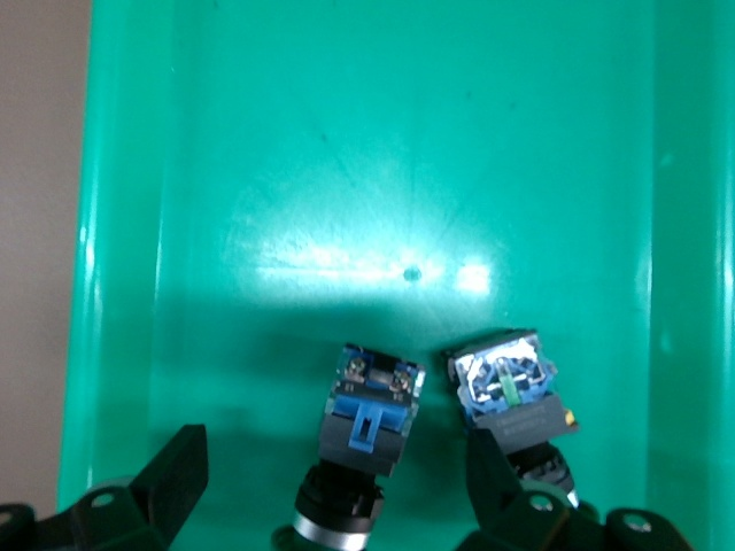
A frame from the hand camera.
Estimate the distance from the camera to pixel column 369, row 299. [mm] Roughly is fine.
=> 188 millimetres.
How far is pixel column 299, row 468 from me, looking through this camera? [mm] Roughly is fine.
=> 183 millimetres.
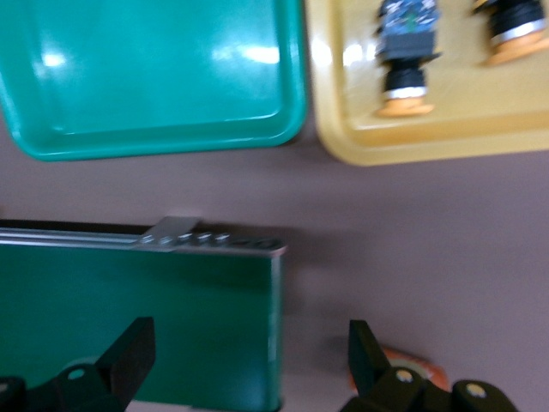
Estimate the distance from the camera to pixel column 249, row 165. [mm] Roughly is fine.
=> 288 millimetres.
How far is pixel column 216, row 91 from me, looking through this camera? [mm] Roughly is fine.
=> 272 millimetres.
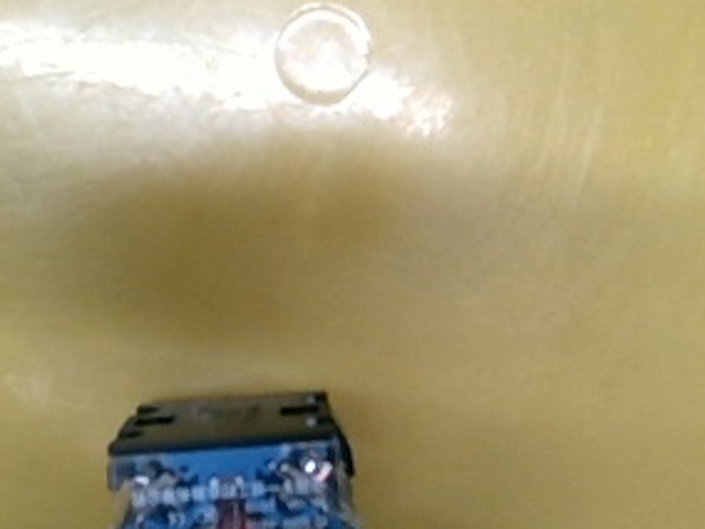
Estimate the distance from the camera to pixel column 589, row 334. [mm] Roughly is fine.
=> 171 millimetres.
How far is pixel column 500, row 475 from me, looking through this camera? [mm] Roughly is fine.
=> 172 millimetres.
